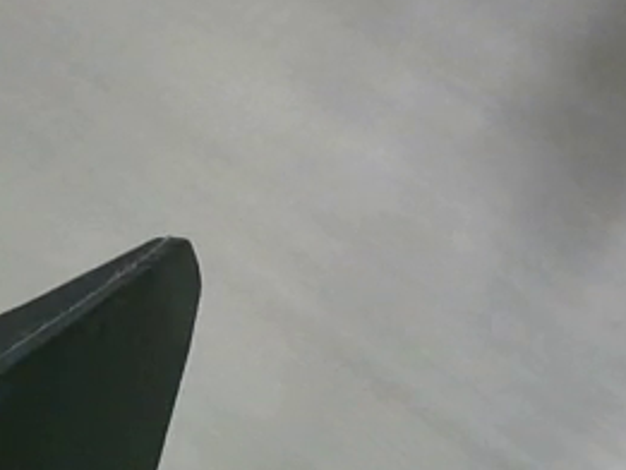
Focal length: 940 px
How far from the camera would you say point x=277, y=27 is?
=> 27.4 centimetres.
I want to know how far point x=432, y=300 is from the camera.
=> 26.9 centimetres.
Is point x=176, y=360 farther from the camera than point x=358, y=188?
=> No.
